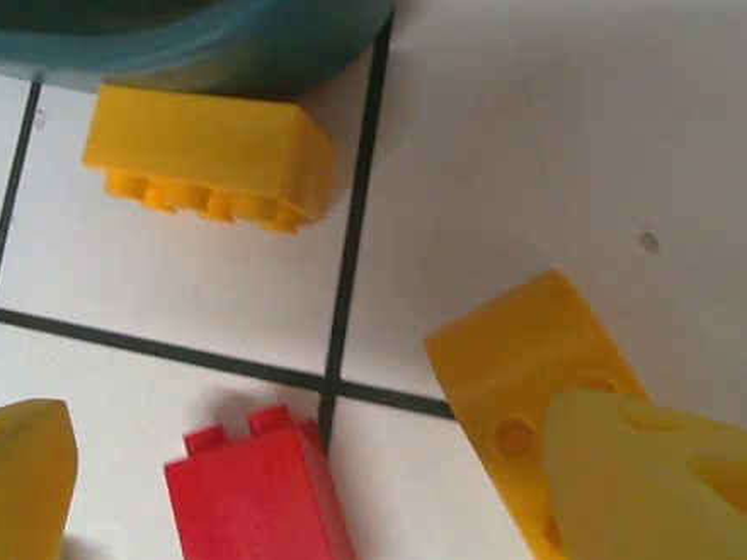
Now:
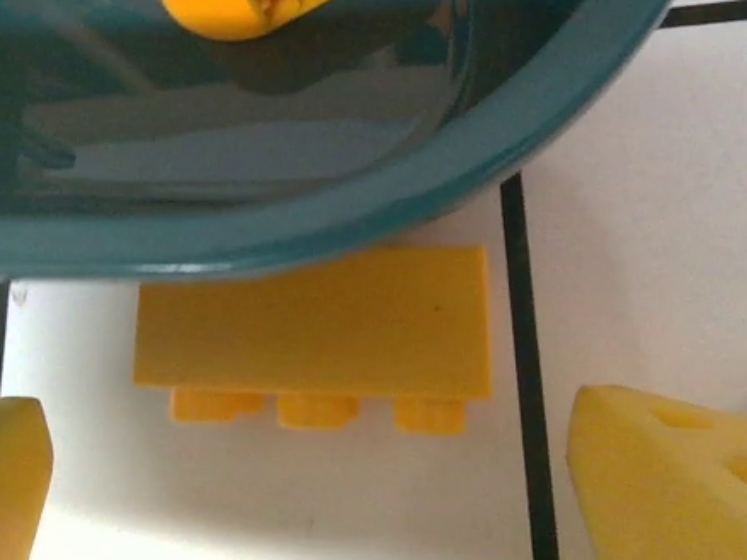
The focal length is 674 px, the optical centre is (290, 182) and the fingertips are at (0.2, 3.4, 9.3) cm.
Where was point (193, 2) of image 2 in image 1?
out of view
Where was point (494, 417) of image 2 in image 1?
[324, 237]
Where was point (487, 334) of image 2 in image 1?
[308, 164]
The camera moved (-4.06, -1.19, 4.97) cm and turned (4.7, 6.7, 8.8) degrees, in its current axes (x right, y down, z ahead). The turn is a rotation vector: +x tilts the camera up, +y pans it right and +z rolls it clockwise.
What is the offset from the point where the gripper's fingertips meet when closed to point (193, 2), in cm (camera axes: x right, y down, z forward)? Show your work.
Same point in image 1: out of view, so can't triangulate
Estimated depth ≈ 12.9 cm
Right of the camera = (x − centre x) × depth / focal length = (193 − 290) × 12.9 / 674 = -1.9 cm
Down from the camera = (y − centre y) × depth / focal length = (2 − 182) × 12.9 / 674 = -3.4 cm
Offset = (right, down, depth) − fingertips = (-1.9, -3.4, 12.9) − (0.2, 3.4, 9.3) = (-2.1, -6.8, 3.6) cm
If I closed now, would that point be between the fingertips? no
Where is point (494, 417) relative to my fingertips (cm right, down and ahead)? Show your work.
Same point in image 1: (324, 237)
Lens distortion: small
Without the rotation = (324, 237) rotated by (-4.7, -6.7, -8.8) degrees = (258, 293)
Shift in x = 258 − 494 = -236 px
Pixels from centre = 258 − 290 = -32 px
Depth = (focal length × move right − pixels from centre × move ahead) / shift = (674 × (-4.06) − (-32) × 4.97) / (-236) = (-2736.44 − (-159.04)) / (-236) = -2577.4 / (-236) = 10.9 cm
Right of the camera = (x − centre x) × depth / focal length = (494 − 290) × 10.9 / 674 = 3.3 cm
Down from the camera = (y − centre y) × depth / focal length = (417 − 182) × 10.9 / 674 = 3.8 cm
Offset = (right, down, depth) − fingertips = (3.3, 3.8, 10.9) − (0.2, 3.4, 9.3) = (3.1, 0.4, 1.6) cm
If I closed now, would that point be between the fingertips? maybe
